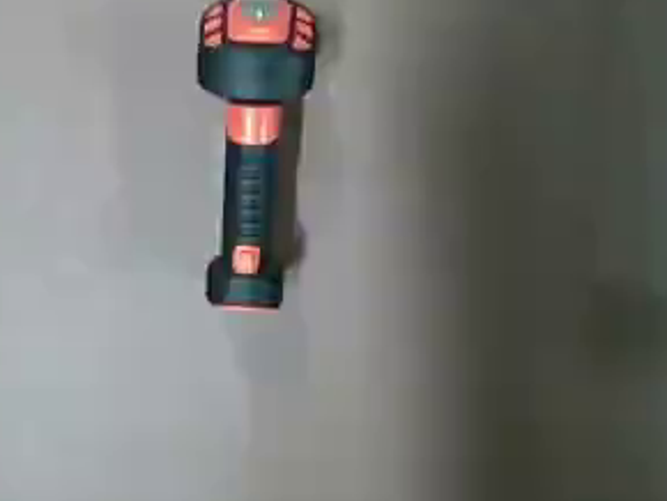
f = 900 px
Give me the range from the camera to point x=277, y=345. [mm] -> 616
Camera distance of point x=318, y=237 (mm)? -> 607
Tell me the distance between the camera and point x=210, y=104. [mm] -> 587
Find the real distance, not the image one, between point x=10, y=479 and point x=210, y=104. [mm] -> 303
Please determine how far apart point x=47, y=194 and point x=277, y=345 are. [mm] -> 188
